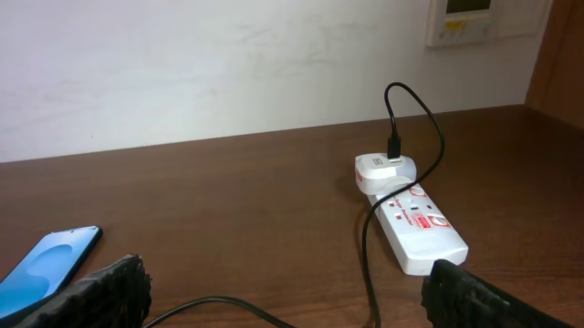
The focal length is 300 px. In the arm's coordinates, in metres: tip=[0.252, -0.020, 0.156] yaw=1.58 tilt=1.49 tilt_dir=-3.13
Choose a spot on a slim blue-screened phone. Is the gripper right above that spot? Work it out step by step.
Slim blue-screened phone: pixel (43, 272)
Going straight down, the gripper lands: below the image
Gap right in the image ≈ -0.288 m
Gap up in the image ≈ 0.155 m
Image right, in the arm's axes = (cos(yaw), sin(yaw)) = (cos(1.58), sin(1.58)) = (-0.009, 1.000)
Image up, in the arm's axes = (-sin(yaw), cos(yaw)) = (-1.000, -0.009)
Move = gap right × image right + gap up × image up = -0.288 × (-0.009, 1.000) + 0.155 × (-1.000, -0.009) = (-0.152, -0.289) m
Goal = tip + move = (0.252, -0.020) + (-0.152, -0.289) = (0.100, -0.309) m
Length of the move = √((-0.152)² + (-0.289)²) = 0.327 m
Lined up (within 0.02 m)? 0.327 ≥ 0.02, so no
